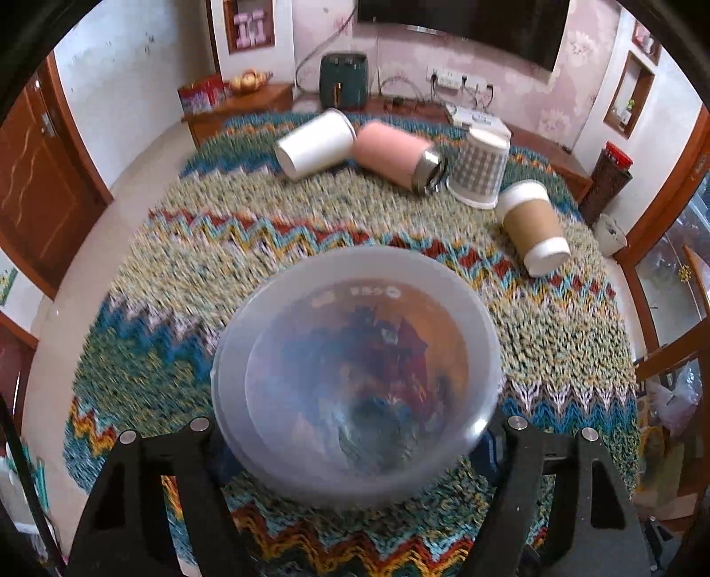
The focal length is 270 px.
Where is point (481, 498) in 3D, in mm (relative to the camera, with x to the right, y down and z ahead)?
(96, 155, 151)

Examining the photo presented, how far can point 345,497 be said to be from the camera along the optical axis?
5.5cm

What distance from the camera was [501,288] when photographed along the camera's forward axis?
248 millimetres

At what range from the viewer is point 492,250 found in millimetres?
266

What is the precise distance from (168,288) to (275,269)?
0.121 metres

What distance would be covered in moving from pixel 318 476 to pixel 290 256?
0.219m

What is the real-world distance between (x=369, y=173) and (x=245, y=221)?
0.544 feet

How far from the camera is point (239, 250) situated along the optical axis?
0.259 m

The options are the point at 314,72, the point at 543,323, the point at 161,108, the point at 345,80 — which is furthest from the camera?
the point at 161,108

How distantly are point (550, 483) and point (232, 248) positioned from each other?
380 mm

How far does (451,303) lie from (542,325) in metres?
0.206

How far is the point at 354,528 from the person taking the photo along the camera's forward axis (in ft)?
0.468

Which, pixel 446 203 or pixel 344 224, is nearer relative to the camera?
pixel 344 224

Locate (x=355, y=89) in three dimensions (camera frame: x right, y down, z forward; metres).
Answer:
(-0.004, -0.964, 1.005)

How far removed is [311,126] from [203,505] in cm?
35.2

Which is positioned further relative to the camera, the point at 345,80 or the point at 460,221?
the point at 345,80

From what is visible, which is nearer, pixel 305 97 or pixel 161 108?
pixel 305 97

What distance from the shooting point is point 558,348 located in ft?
0.700

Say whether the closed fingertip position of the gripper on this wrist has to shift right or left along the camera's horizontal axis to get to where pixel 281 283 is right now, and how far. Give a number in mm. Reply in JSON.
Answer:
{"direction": "left", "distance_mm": 27}

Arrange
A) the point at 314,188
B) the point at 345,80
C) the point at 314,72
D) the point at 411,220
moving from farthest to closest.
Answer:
the point at 314,72 → the point at 345,80 → the point at 314,188 → the point at 411,220

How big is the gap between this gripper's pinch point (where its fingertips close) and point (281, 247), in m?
0.169

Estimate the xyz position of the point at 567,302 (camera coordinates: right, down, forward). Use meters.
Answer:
(0.238, 0.007, 0.241)

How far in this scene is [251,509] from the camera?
14.5 centimetres

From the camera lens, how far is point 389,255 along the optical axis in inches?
3.90

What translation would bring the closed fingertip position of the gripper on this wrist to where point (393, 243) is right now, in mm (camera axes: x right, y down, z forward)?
(36, -85, 126)

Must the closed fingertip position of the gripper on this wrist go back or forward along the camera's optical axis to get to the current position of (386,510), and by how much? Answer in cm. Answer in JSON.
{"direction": "forward", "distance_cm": 2.0}

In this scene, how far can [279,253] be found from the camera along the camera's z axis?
25.6 cm
